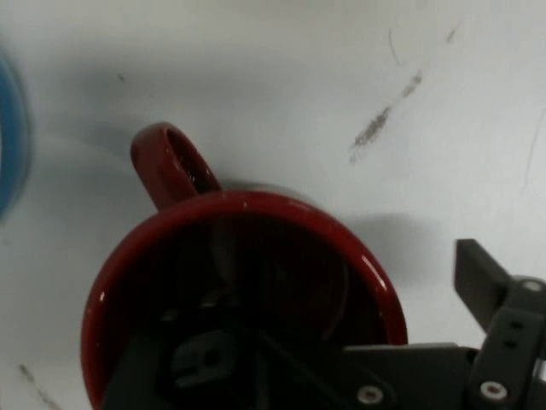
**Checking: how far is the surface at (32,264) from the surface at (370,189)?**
165 mm

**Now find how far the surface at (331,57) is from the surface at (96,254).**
144 mm

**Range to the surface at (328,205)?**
244 mm

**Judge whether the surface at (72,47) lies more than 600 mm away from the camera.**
no

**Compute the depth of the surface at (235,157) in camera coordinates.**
240 mm

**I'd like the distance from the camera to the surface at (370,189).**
242 mm

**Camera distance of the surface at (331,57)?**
233 mm

